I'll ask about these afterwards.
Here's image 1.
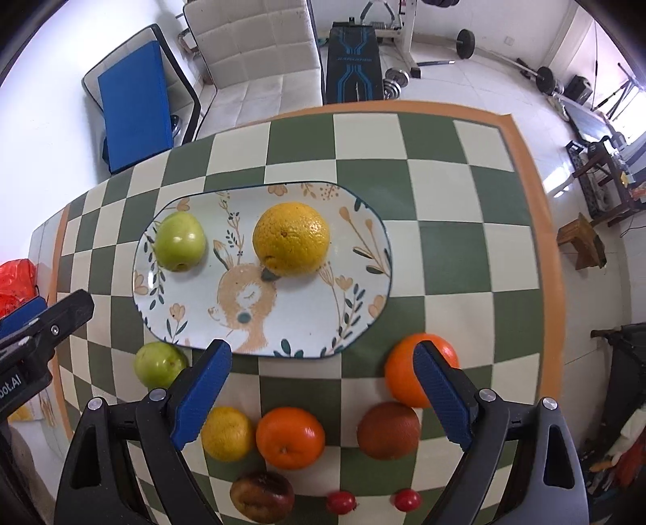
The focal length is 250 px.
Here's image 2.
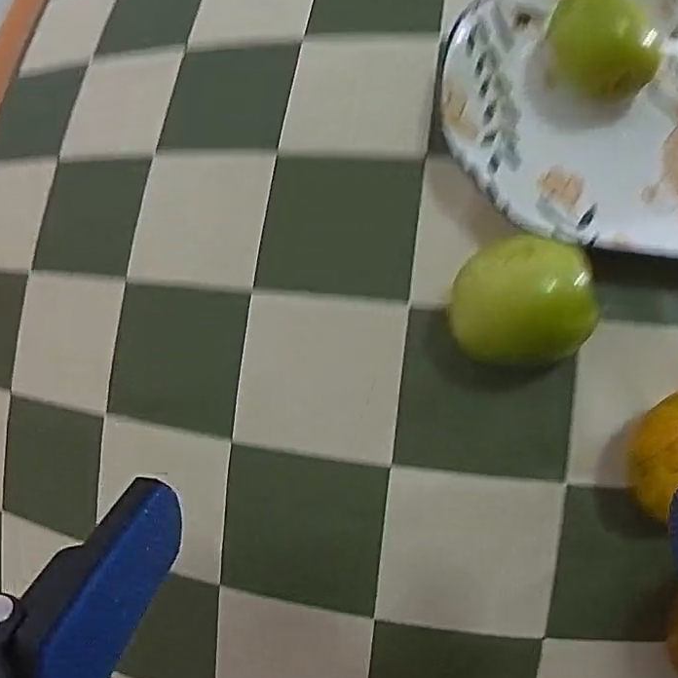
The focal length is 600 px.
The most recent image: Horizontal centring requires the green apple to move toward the left.
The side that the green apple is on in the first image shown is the left.
